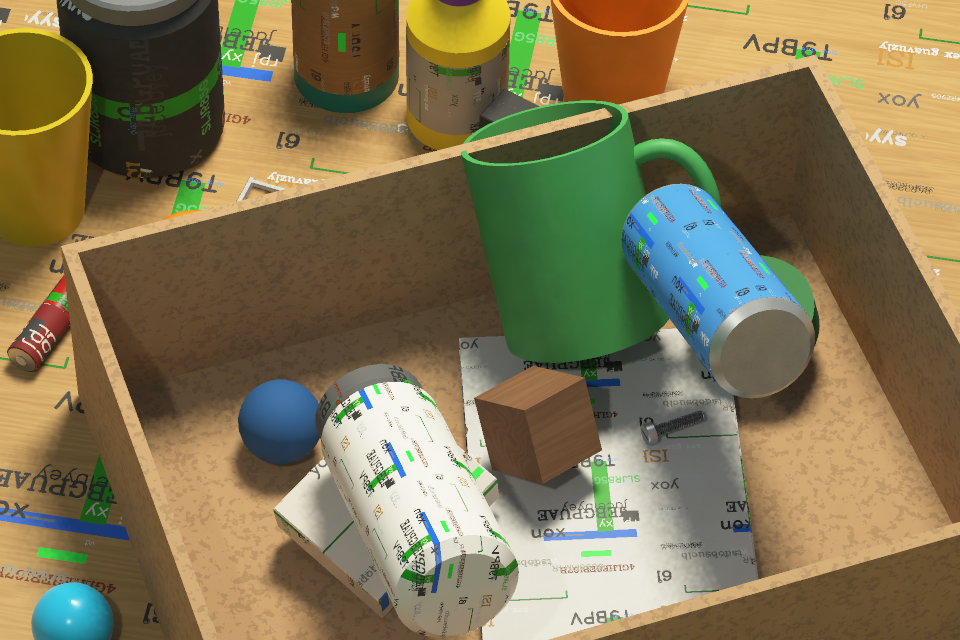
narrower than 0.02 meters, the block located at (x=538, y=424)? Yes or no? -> No
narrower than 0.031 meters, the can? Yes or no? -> No
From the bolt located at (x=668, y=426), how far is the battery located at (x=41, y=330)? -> 0.33 meters
